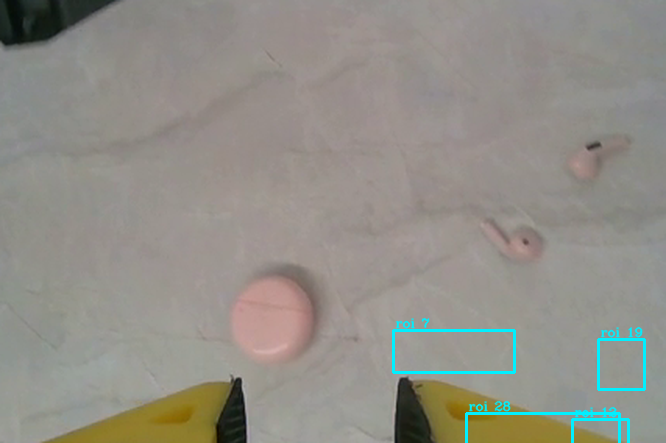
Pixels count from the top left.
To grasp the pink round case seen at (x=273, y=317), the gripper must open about 0.047 meters.
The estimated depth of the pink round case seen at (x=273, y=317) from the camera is 0.339 meters.
